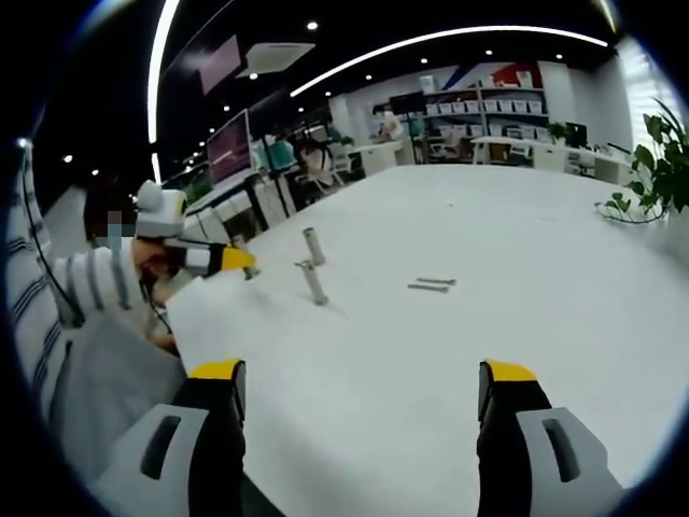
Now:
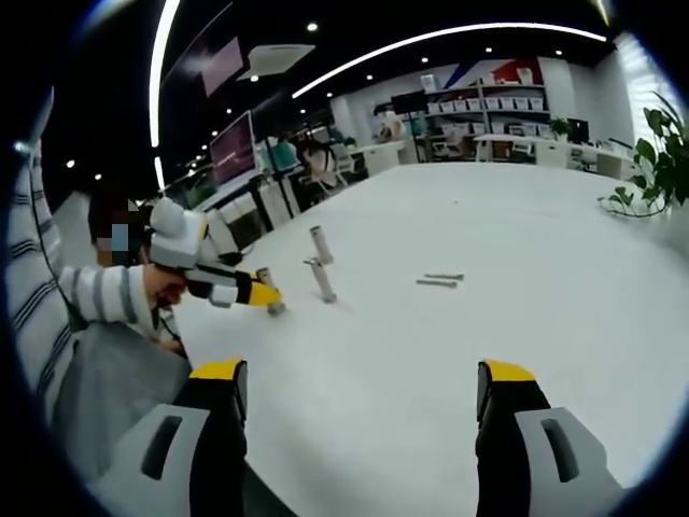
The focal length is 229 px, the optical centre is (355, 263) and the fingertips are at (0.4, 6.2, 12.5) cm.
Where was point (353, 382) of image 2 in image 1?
[343, 385]
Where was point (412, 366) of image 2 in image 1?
[404, 370]
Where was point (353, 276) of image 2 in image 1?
[346, 277]
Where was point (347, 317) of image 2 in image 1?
[339, 319]
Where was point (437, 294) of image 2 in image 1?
[431, 298]
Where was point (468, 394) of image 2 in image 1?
[466, 397]
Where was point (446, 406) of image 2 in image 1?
[439, 410]
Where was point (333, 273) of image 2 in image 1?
[324, 274]
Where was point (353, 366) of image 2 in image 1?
[343, 369]
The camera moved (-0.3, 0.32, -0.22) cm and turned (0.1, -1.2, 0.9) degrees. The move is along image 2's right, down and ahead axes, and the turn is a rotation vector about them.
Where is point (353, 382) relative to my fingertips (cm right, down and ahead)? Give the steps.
Same point in image 1: (343, 385)
Lens distortion: small
With the camera's turn undone = (343, 385) rotated by (-0.1, 1.2, -0.9) degrees = (350, 386)
Disparity in y = 386 - 382 = 4 px, too small to triangulate
Depth by eye ≈ 18.9 cm
Right of the camera ≈ -0.2 cm
Down from the camera ≈ 11.0 cm
Offset = (right, down, depth) - fingertips = (-0.2, 11.0, 18.9) - (0.4, 6.2, 12.5) = (-0.6, 4.8, 6.4) cm
Between the fingers? no
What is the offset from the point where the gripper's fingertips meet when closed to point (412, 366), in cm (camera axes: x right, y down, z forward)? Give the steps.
Same point in image 1: (404, 370)
Lens distortion: small
With the camera's turn undone = (404, 370) rotated by (-0.1, 1.2, -0.9) degrees = (411, 370)
Disparity in y = 370 - 366 = 4 px, too small to triangulate
Depth by eye ≈ 18.8 cm
Right of the camera ≈ 5.2 cm
Down from the camera ≈ 9.4 cm
Offset = (right, down, depth) - fingertips = (5.2, 9.4, 18.8) - (0.4, 6.2, 12.5) = (4.8, 3.2, 6.3) cm
Between the fingers? no
